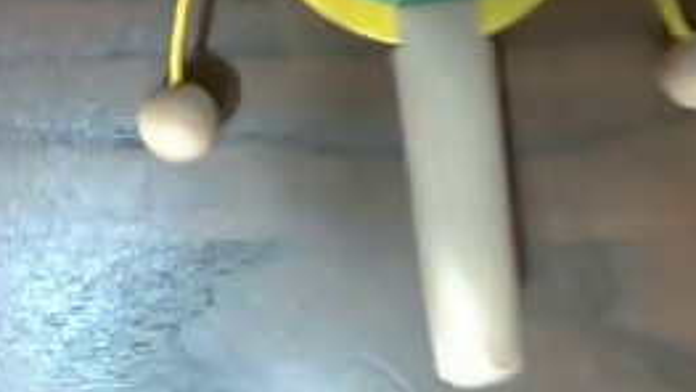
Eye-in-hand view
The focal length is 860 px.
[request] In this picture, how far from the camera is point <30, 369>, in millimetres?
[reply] 157
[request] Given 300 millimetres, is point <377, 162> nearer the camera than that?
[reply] yes
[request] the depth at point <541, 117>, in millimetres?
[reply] 140
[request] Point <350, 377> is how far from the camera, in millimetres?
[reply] 156
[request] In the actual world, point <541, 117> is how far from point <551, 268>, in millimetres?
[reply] 27
